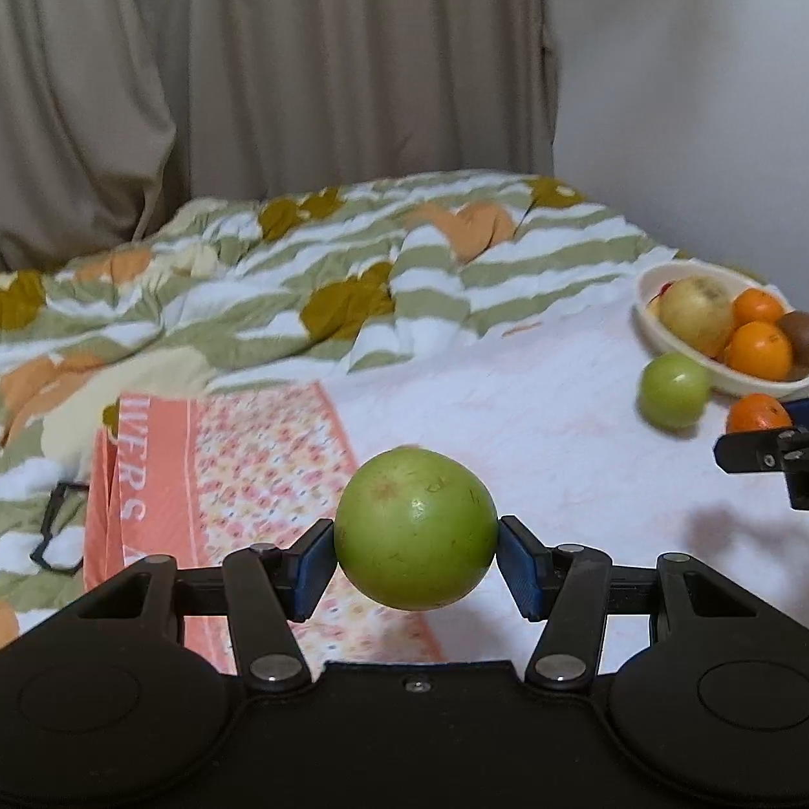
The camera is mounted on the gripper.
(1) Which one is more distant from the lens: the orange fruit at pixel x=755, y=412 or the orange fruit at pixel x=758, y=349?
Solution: The orange fruit at pixel x=758, y=349.
